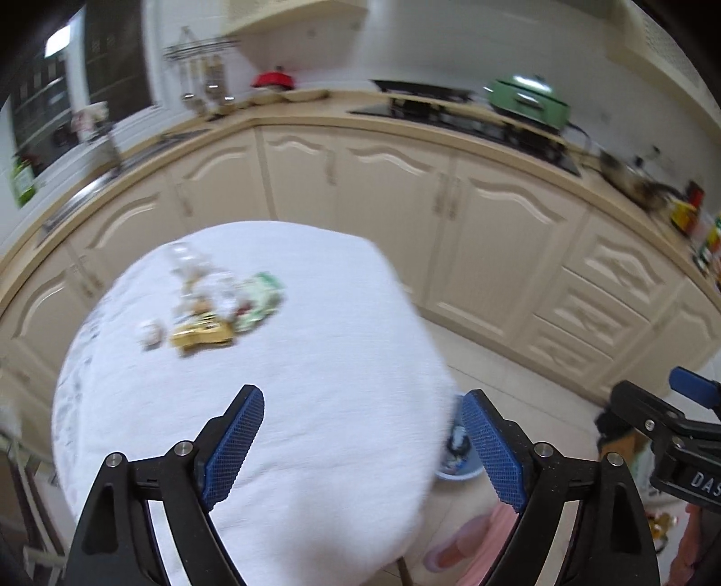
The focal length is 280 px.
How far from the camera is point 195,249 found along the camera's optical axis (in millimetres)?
419

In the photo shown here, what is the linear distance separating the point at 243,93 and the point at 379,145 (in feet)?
3.65

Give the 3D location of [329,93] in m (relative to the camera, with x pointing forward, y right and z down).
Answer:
(1.137, -0.168, -1.165)

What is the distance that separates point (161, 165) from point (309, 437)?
3.090 feet

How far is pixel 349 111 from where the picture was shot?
78.4 cm

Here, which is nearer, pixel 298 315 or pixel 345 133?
pixel 298 315

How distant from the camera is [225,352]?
0.958 feet

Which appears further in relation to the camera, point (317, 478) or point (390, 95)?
point (390, 95)

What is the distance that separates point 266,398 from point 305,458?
0.07 m

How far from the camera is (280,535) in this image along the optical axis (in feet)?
0.57

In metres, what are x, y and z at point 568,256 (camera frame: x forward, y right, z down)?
(0.651, 0.602, -0.174)

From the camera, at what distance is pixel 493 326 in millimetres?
1015

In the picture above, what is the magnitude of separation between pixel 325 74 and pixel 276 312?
1.47 m

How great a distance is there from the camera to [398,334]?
0.30 meters

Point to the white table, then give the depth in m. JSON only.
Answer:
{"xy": [316, 360], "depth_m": 0.286}

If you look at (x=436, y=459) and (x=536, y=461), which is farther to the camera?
(x=436, y=459)

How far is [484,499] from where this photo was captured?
725 mm

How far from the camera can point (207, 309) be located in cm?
30.7
